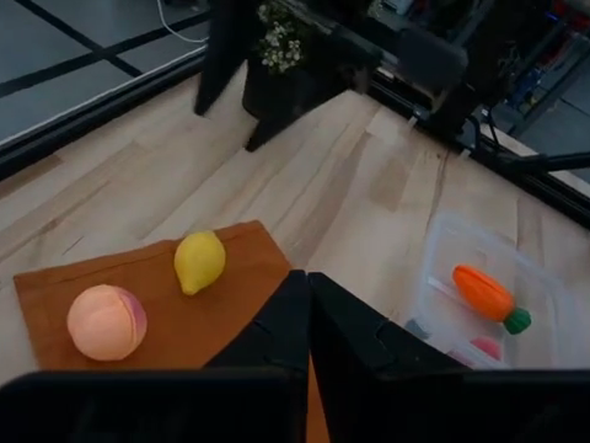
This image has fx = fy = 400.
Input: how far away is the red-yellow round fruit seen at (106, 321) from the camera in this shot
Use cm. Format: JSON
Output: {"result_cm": 26.0}
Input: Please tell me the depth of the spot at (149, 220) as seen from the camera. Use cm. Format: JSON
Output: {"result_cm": 37.8}
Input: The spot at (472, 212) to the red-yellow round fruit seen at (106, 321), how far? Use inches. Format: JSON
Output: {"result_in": 21.2}
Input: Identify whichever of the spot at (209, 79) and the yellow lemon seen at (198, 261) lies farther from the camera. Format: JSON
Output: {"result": "yellow lemon seen at (198, 261)"}
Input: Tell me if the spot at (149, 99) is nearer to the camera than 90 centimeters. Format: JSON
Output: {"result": true}
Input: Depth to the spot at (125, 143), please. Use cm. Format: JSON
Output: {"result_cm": 43.0}
